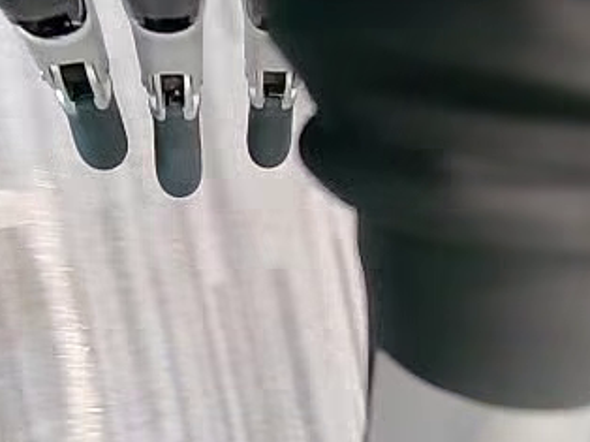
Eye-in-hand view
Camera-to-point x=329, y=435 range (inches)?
Point x=329, y=435 is at a depth of 26.8 in.
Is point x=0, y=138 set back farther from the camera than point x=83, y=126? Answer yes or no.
yes
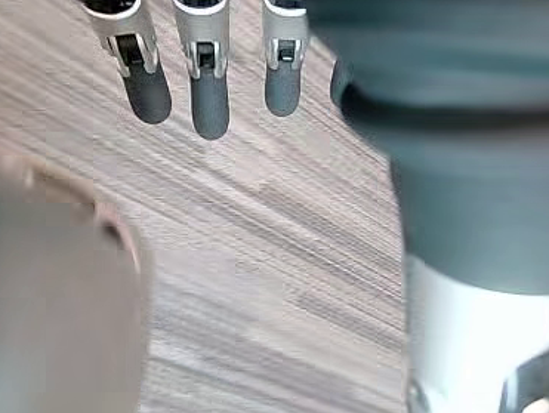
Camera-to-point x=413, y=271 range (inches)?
Point x=413, y=271 is at a depth of 2.5 in.
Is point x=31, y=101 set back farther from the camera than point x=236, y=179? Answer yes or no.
no
